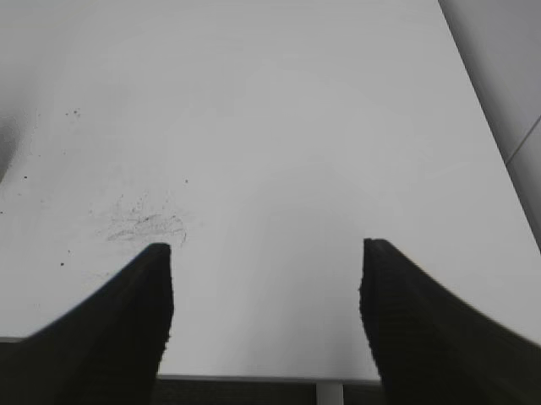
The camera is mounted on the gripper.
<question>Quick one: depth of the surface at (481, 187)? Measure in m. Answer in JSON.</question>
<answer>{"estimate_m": 0.454}</answer>
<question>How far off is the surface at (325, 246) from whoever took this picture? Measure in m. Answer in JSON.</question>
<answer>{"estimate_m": 0.404}</answer>
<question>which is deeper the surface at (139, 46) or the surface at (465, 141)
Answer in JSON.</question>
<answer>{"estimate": "surface at (139, 46)"}</answer>
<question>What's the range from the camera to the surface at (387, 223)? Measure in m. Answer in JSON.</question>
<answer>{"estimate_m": 0.422}</answer>
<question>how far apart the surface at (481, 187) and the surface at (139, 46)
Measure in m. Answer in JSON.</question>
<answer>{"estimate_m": 0.472}</answer>
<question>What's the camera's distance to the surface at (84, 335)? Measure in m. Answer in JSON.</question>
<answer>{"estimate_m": 0.074}</answer>
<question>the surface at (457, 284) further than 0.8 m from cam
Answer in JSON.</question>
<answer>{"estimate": false}</answer>
